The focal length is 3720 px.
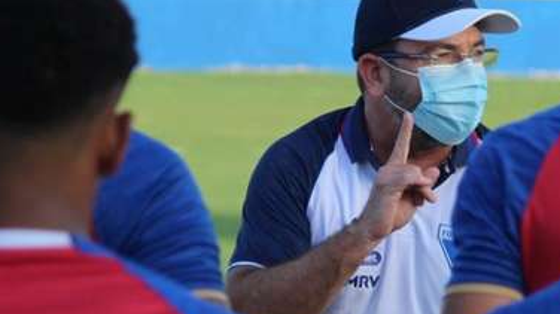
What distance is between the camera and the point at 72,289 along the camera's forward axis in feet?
14.8

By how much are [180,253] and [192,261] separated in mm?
22

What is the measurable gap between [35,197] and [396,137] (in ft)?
14.4

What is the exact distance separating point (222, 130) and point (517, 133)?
3103 cm

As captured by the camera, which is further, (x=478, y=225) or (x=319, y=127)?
(x=319, y=127)

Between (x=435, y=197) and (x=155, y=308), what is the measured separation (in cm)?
367

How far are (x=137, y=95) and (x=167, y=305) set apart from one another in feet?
132

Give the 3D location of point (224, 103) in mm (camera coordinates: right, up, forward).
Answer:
(-651, 624, 43383)

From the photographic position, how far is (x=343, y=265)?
8154 mm

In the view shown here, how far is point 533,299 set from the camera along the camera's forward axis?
190 inches

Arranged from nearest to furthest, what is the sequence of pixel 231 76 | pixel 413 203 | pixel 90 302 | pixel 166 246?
pixel 90 302 → pixel 166 246 → pixel 413 203 → pixel 231 76

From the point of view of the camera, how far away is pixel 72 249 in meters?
4.59

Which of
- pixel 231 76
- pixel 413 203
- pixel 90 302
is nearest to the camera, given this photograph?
pixel 90 302

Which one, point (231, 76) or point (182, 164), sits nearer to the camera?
point (182, 164)

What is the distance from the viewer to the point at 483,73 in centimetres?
918

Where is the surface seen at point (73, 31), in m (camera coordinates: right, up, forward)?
(-0.25, 0.15, 4.50)

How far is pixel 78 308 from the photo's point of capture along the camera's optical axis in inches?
177

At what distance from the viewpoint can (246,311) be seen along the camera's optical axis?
8.52 meters

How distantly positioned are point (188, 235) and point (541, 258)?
21.8 inches

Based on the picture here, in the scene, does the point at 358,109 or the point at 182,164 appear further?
the point at 358,109

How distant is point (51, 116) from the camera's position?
458 cm

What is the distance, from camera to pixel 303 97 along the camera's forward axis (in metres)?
45.1

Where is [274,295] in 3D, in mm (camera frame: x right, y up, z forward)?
(-12, -311, 8350)
